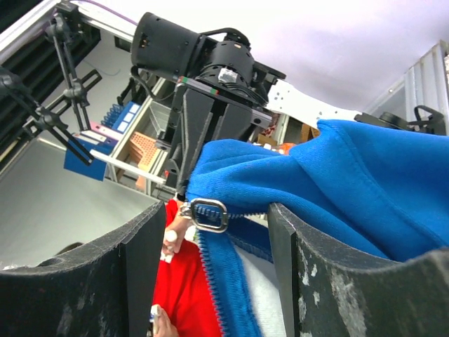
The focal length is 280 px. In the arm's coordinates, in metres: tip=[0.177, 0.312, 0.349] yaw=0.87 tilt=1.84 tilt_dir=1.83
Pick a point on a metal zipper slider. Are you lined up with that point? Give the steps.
Metal zipper slider: at (189, 208)
Where the gripper would land if it went straight down: (224, 210)
Offset right in the picture ≈ -0.007 m
Offset up in the picture ≈ 0.001 m
Picture right, in the arm's axes = (cos(yaw), sin(yaw)) = (cos(0.87), sin(0.87)) = (0.645, 0.764)
Picture up, in the arm's axes = (-sin(yaw), cos(yaw)) = (-0.764, 0.645)
Move = offset right · picture right + offset up · picture up = -0.007 · (0.645, 0.764) + 0.001 · (-0.764, 0.645) = (-0.005, -0.005) m
Goal = tip + move = (0.177, 0.312) + (-0.005, -0.005) = (0.172, 0.307) m
Length of the move = √((-0.005)² + (-0.005)²) = 0.007 m
Lined up (within 0.02 m)? 0.007 < 0.02, so yes
